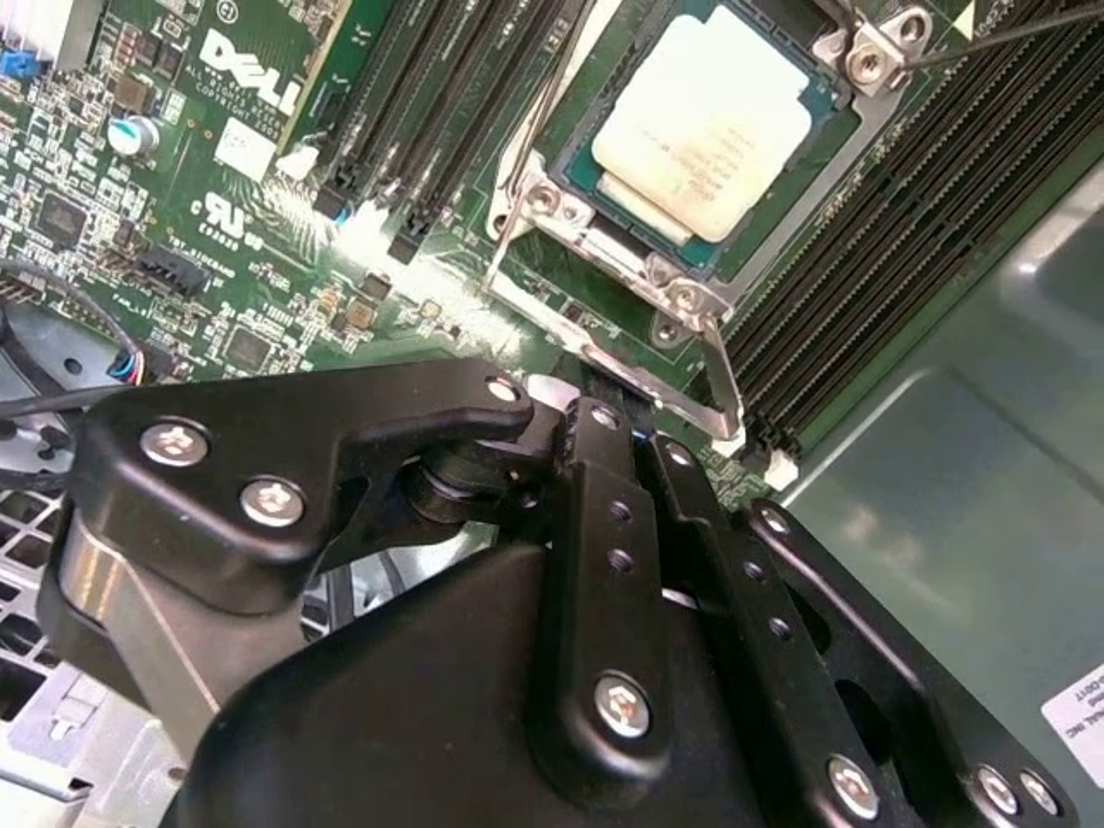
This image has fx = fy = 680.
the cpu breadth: 4.3 cm
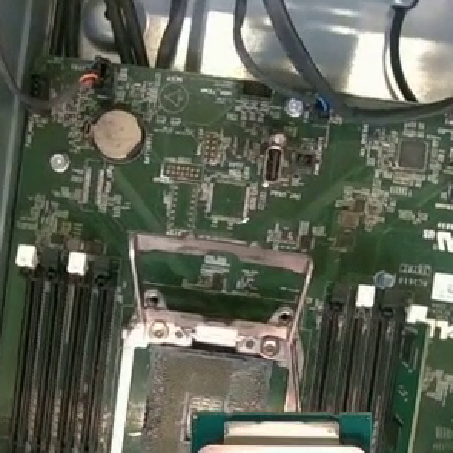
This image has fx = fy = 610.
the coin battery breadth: 2.2 cm
